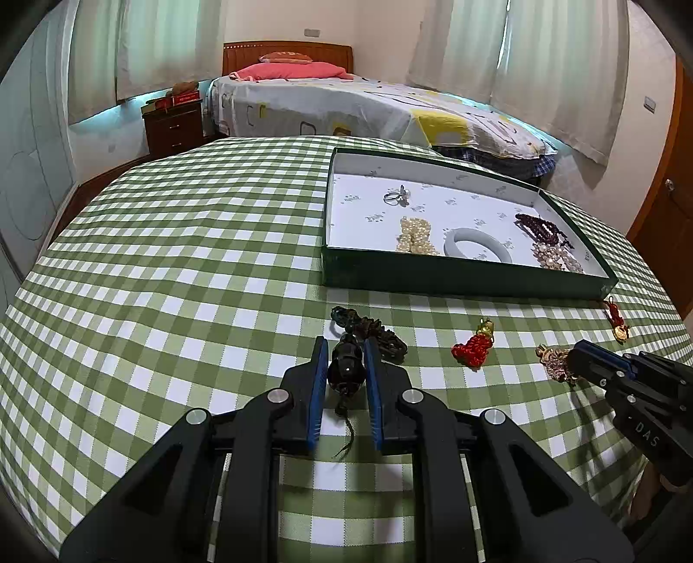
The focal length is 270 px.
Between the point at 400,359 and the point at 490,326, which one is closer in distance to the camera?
the point at 400,359

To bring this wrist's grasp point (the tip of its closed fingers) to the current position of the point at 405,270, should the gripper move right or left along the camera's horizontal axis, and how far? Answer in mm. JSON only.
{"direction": "right", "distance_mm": 39}

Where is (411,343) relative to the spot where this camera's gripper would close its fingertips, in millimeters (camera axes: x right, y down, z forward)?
(40, 5, 28)

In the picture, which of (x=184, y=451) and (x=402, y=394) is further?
(x=402, y=394)

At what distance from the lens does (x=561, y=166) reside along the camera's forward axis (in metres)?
1.193

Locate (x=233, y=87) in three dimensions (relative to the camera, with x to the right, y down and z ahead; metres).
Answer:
(-0.696, -1.181, 1.221)

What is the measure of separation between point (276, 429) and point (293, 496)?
0.059 m

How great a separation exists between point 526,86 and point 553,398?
6.183 feet

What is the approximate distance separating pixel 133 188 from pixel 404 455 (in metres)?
0.451

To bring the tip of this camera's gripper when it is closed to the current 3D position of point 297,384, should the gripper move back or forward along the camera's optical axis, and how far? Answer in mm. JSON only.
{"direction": "back", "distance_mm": 44}

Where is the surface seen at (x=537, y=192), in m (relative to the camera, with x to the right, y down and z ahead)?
(0.307, -0.140, 0.332)

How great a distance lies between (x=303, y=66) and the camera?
5.227 ft

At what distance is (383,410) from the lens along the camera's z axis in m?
0.074

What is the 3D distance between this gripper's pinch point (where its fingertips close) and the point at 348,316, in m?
0.024

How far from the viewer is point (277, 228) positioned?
230mm

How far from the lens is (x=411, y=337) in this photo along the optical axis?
0.162 m

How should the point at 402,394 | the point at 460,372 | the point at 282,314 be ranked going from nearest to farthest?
1. the point at 402,394
2. the point at 460,372
3. the point at 282,314

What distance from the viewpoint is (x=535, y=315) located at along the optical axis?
0.183m

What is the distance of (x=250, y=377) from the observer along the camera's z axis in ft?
0.433

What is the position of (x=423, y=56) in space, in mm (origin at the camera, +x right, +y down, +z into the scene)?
(615, -1776, 1505)

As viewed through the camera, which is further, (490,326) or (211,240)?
(211,240)

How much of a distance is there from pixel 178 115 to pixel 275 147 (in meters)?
1.747

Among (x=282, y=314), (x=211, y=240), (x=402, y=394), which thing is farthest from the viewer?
(x=211, y=240)

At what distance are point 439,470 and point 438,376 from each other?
100 mm

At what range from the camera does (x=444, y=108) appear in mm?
755

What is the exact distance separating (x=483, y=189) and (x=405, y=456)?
1.180 ft

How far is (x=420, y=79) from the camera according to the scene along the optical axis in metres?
1.654
